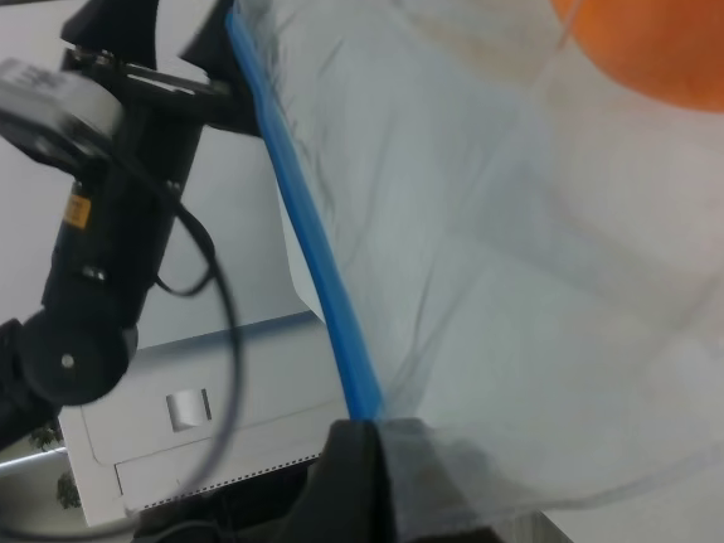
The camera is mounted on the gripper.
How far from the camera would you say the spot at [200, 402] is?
53.7 inches

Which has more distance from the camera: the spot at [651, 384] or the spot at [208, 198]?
The spot at [208, 198]

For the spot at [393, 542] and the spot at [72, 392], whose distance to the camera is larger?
The spot at [72, 392]

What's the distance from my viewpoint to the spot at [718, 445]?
11.1 inches

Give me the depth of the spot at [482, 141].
15.2 inches

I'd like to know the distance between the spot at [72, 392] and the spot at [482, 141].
9.7 inches

